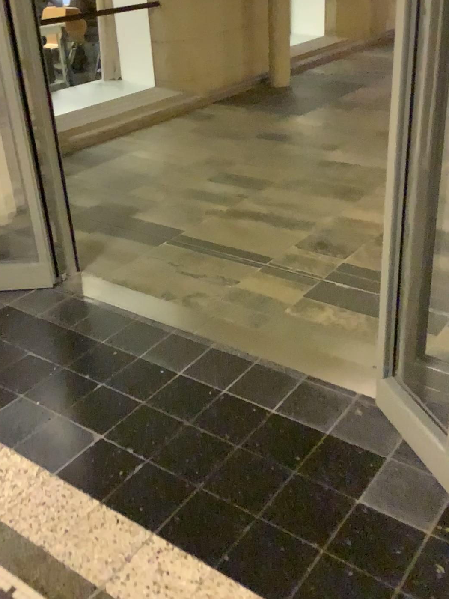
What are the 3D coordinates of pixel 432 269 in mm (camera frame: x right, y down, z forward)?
(567, -84, 1860)

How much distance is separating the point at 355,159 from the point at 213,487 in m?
3.06

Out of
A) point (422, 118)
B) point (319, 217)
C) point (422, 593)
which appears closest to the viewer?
point (422, 593)

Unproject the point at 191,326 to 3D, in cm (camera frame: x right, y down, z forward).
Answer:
(-14, 11, 279)

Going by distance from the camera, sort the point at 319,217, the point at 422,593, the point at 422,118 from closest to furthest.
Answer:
the point at 422,593, the point at 422,118, the point at 319,217

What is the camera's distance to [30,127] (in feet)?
9.43

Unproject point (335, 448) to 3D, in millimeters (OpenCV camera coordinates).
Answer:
(339, 453, 2112)

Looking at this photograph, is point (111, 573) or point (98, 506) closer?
point (111, 573)

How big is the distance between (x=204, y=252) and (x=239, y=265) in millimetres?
244

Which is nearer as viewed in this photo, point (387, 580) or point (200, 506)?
point (387, 580)

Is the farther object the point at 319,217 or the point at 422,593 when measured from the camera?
the point at 319,217

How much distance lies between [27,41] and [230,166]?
6.79ft

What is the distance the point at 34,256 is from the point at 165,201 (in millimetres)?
1180

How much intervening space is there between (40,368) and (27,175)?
91 centimetres

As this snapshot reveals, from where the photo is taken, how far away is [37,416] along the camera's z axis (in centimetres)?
234

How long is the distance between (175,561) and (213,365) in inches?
34.6

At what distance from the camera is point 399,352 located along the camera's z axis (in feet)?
7.61

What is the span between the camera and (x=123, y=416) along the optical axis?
2.32 m

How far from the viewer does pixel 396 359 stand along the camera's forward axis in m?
2.34

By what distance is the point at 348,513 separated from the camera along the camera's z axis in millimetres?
1888

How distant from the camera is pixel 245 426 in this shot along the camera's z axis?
7.35 feet

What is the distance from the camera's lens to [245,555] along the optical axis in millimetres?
1795

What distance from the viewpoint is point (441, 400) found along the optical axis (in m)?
1.91
